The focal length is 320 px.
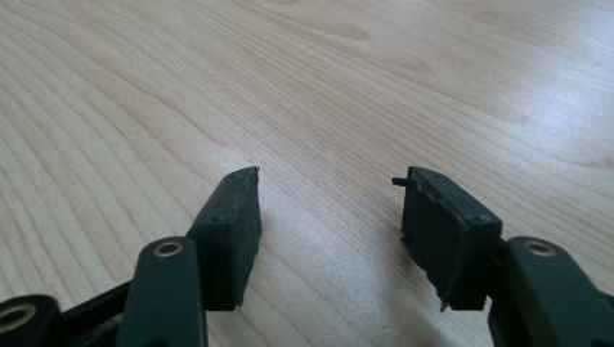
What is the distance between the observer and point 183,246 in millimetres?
64

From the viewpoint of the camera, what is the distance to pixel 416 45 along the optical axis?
159mm

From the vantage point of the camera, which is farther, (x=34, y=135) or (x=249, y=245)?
(x=34, y=135)

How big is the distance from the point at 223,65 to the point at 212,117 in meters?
0.033

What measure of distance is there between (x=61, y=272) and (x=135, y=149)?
50 mm

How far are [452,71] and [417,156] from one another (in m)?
0.055

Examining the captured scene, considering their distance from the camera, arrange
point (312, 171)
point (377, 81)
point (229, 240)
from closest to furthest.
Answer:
point (229, 240) → point (312, 171) → point (377, 81)

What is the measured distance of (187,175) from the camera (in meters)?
0.120

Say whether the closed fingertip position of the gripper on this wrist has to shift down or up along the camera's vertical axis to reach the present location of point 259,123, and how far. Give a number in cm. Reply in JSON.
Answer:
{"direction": "up", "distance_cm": 2.8}

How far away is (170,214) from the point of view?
11.2 centimetres

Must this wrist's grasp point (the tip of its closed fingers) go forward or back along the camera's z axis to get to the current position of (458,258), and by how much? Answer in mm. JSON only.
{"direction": "back", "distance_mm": 45}

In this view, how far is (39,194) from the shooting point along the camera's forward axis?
11.7cm

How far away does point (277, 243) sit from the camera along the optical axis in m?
0.107

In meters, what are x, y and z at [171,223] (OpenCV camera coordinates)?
(-0.047, 0.018, 0.111)

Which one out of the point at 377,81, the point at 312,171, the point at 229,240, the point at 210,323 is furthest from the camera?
the point at 377,81

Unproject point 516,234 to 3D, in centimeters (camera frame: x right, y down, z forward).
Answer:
(7.2, 2.1, 10.8)

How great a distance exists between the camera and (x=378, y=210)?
11.3 centimetres

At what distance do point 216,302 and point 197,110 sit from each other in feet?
0.303

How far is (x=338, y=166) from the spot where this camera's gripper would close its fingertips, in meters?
0.014

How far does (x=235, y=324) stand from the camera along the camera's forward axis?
9.4 centimetres

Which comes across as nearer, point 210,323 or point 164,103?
point 210,323

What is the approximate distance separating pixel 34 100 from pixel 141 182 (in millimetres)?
74

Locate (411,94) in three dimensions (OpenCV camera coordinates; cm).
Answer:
(4.8, -3.5, 14.2)

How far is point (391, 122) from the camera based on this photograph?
134 millimetres

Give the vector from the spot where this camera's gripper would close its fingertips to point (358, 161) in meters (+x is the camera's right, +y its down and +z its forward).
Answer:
(0.012, -0.011, 0.011)

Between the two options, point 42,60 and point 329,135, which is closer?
point 329,135

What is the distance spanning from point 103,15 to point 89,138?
3.50 inches
